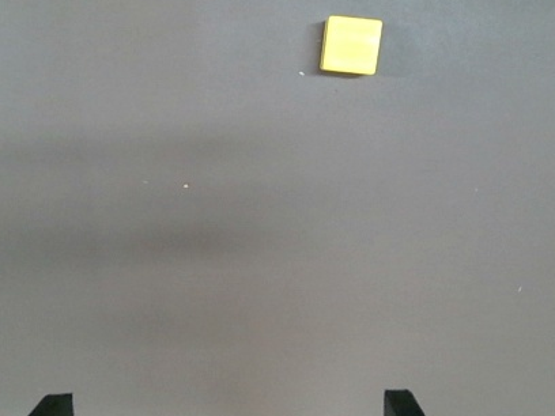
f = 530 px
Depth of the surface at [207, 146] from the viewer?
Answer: Close to 22.3 in.
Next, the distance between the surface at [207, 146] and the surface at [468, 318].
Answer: About 14.0 in.
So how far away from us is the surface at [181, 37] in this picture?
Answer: Maybe 21.2 in.
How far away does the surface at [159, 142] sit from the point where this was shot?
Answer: Around 22.3 in.
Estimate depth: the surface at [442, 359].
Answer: It's 24.5 in away.
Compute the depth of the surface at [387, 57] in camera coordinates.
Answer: Roughly 21.3 in.
